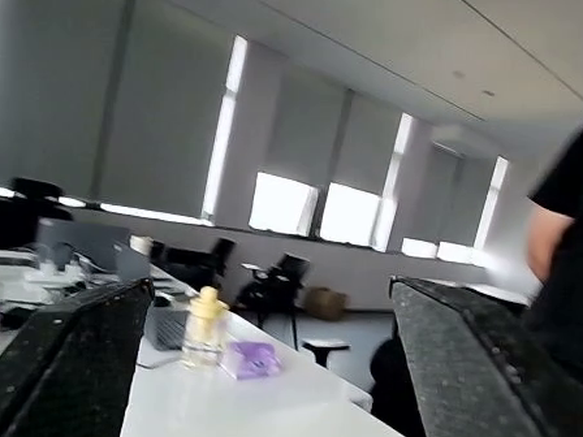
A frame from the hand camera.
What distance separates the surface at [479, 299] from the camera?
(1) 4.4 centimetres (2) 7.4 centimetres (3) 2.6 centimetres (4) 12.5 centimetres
2

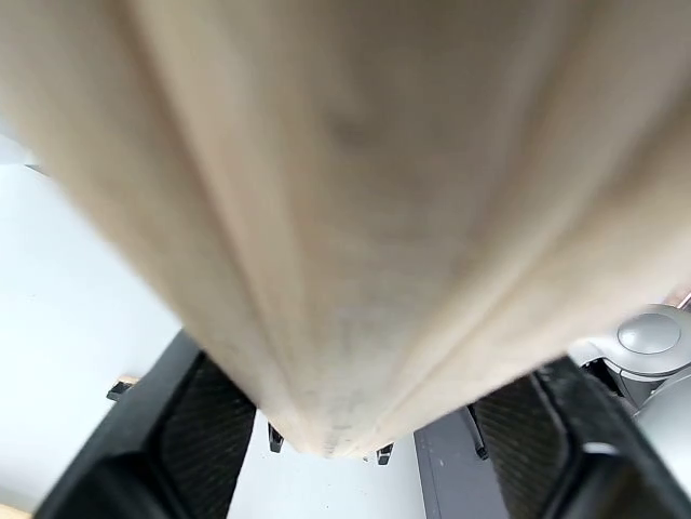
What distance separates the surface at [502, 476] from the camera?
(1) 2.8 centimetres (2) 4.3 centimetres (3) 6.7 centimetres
3

